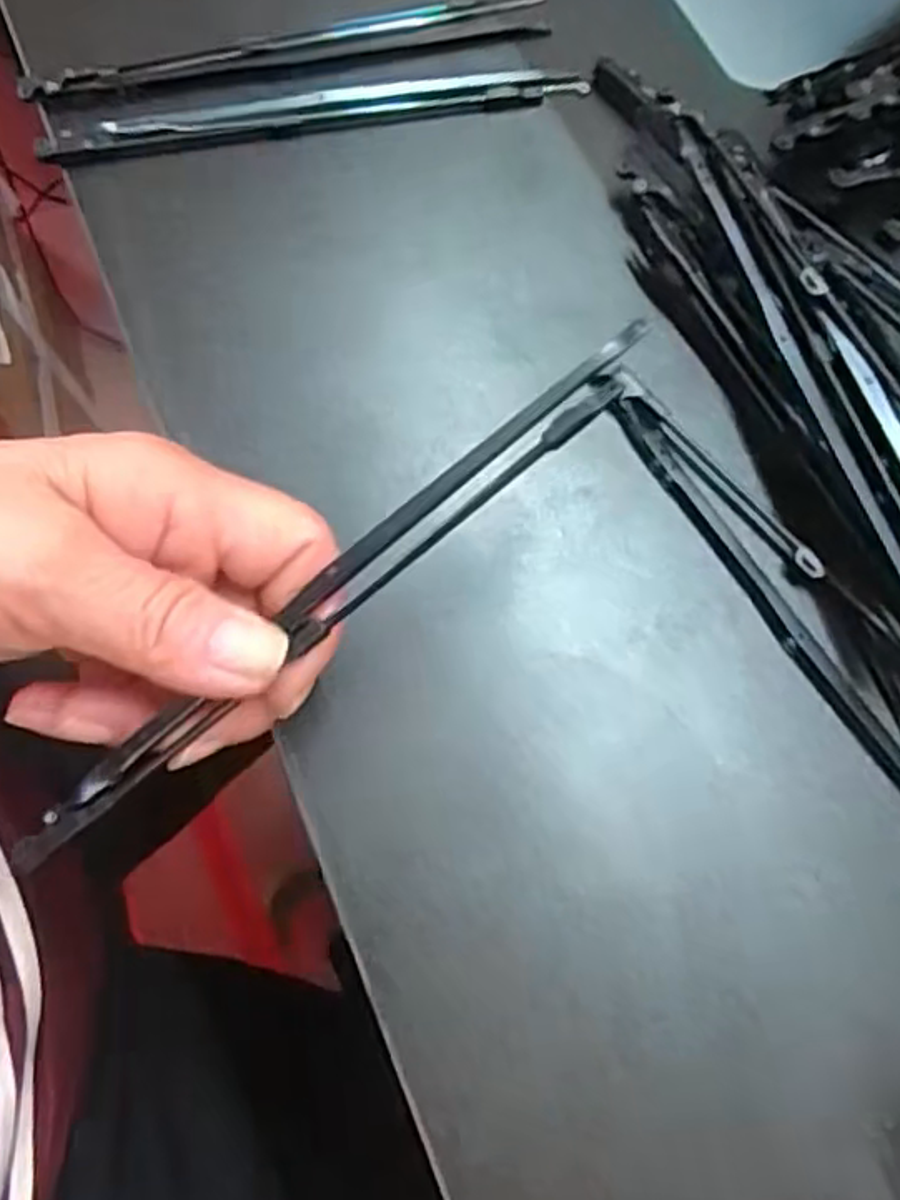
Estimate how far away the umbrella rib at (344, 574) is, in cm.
21.9
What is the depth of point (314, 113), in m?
0.328
